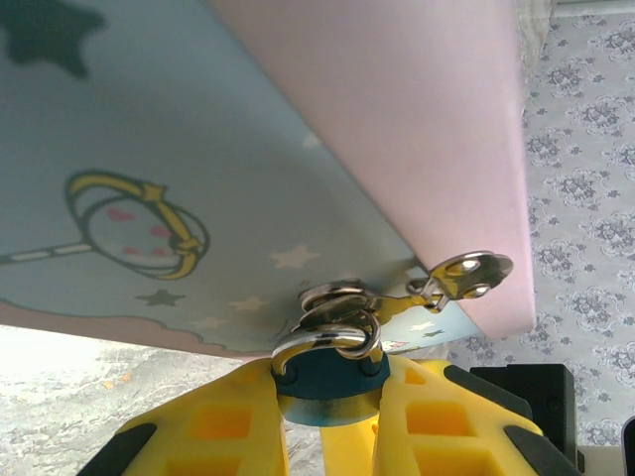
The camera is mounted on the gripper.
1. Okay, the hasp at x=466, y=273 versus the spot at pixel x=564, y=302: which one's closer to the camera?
The hasp at x=466, y=273 is the nearer one.
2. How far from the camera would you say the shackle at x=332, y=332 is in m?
It's about 0.069 m away.
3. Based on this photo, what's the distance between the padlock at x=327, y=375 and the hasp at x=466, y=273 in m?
Roughly 0.034 m in a straight line.
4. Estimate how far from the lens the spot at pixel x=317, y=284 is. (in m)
Approximately 0.065 m.
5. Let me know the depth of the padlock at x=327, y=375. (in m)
Roughly 0.077 m.
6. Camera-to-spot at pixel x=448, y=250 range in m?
Close to 0.061 m.
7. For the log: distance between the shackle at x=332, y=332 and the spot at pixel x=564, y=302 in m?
Roughly 0.649 m in a straight line.
